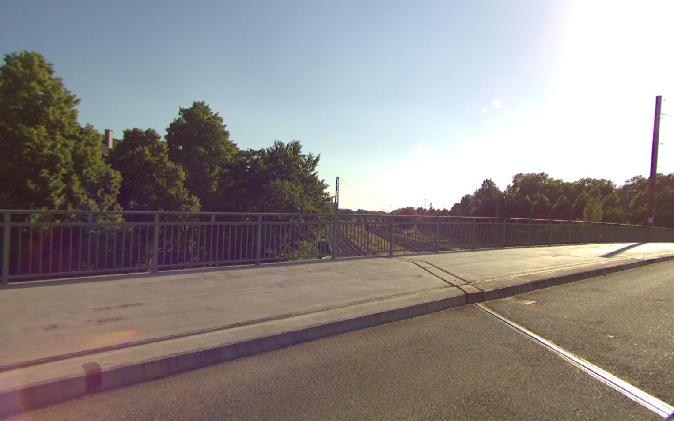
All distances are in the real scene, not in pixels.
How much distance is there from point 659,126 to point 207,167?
133 feet

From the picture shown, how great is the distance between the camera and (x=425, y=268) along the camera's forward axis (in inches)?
403

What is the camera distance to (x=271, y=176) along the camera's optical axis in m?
34.8

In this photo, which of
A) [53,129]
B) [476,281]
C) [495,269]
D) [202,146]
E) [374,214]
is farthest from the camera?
[202,146]

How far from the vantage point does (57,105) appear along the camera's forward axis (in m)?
26.4

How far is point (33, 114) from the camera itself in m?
27.2

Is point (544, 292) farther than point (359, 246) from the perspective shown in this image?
No

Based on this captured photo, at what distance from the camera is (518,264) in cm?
1155

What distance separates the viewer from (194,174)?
4423 cm

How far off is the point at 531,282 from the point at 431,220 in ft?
18.7

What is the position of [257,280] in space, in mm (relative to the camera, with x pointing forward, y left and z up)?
(7895, 1457, -1213)

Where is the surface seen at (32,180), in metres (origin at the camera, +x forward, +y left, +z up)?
(24.63, 17.76, 1.70)

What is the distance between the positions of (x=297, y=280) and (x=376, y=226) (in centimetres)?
529

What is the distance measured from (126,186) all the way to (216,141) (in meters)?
12.7

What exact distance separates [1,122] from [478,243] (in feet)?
85.9

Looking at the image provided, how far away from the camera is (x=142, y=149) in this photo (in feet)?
115

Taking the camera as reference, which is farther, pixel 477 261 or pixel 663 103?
pixel 663 103

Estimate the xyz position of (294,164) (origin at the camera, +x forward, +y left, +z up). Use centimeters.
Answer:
(3726, 363, 376)

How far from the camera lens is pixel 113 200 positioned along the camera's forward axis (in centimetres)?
3655

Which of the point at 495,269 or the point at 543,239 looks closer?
the point at 495,269

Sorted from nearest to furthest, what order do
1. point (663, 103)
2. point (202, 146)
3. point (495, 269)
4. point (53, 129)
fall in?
point (495, 269) < point (53, 129) < point (663, 103) < point (202, 146)

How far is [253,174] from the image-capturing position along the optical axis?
107 ft

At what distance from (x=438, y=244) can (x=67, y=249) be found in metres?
22.6
